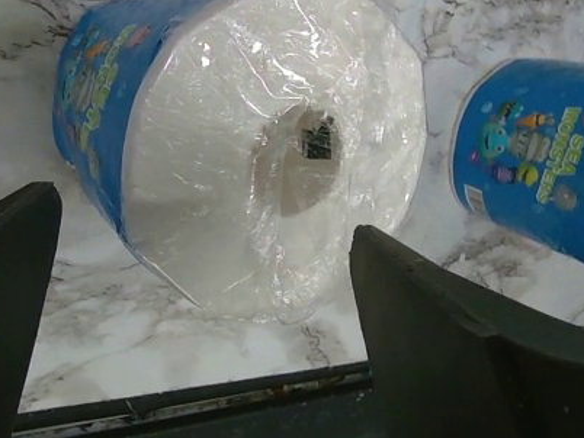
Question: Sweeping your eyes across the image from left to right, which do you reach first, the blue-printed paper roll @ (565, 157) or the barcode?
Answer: The barcode.

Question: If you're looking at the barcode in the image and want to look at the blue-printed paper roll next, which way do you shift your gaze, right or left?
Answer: Right.

